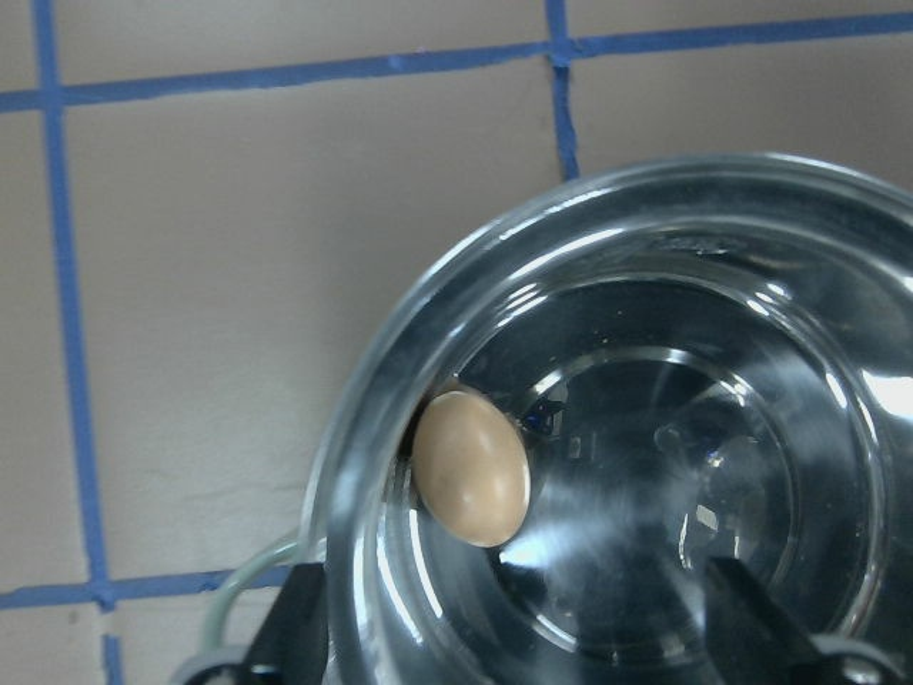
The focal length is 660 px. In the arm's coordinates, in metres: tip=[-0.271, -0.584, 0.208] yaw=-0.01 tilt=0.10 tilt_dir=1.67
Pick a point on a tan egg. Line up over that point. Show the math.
Tan egg: at (471, 467)
Going straight down, the gripper lands at: (495, 492)
Error right in the picture ≈ -0.009 m
Error up in the picture ≈ 0.010 m
Picture right, in the arm's axes = (cos(yaw), sin(yaw)) = (cos(-0.01), sin(-0.01)) = (1.000, -0.010)
Picture up, in the arm's axes = (-sin(yaw), cos(yaw)) = (0.010, 1.000)
Move = error right × picture right + error up × picture up = -0.009 × (1.000, -0.010) + 0.010 × (0.010, 1.000) = (-0.009, 0.010) m
Target = tip + move = (-0.271, -0.584) + (-0.009, 0.010) = (-0.280, -0.574) m
Length of the move = √((-0.009)² + 0.010²) = 0.013 m
Already lined up (within 0.02 m)? 0.013 < 0.02, so yes
